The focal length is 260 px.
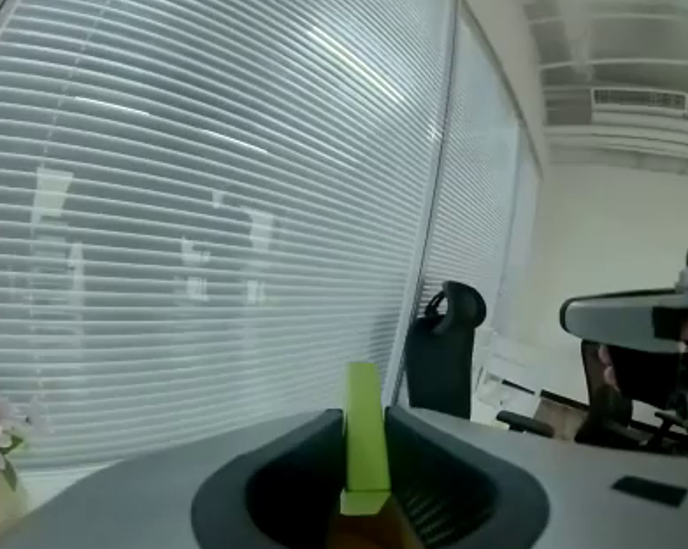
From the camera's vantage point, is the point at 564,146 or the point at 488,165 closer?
the point at 488,165

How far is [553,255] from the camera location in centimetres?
243.6

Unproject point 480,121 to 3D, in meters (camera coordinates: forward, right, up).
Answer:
(1.032, 0.607, 0.710)

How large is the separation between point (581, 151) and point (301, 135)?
3536mm

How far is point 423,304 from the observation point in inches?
35.25

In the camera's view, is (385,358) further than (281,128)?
Yes

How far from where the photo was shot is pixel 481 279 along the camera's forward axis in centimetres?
132.1

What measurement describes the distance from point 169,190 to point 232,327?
26.3 cm

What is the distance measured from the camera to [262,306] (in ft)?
1.70

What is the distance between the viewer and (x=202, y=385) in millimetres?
449

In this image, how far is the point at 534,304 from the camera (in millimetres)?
2512

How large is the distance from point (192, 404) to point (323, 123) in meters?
0.63

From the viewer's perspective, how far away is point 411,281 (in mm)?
848

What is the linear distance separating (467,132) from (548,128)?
2267mm

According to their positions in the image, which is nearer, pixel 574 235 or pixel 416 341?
pixel 416 341

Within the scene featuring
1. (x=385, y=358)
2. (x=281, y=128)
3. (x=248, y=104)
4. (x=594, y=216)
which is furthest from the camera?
(x=594, y=216)

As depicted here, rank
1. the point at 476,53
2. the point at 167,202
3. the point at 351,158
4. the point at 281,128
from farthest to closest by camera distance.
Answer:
the point at 476,53 → the point at 351,158 → the point at 281,128 → the point at 167,202

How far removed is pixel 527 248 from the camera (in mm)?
2222

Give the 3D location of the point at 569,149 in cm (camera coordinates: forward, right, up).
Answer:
(234.6, 261.4, 152.2)

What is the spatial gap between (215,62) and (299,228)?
0.35 m

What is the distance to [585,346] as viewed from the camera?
3.760 feet

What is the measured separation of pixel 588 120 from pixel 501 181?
7.022 ft

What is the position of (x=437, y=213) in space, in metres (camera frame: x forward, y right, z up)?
(0.875, 0.324, 0.217)
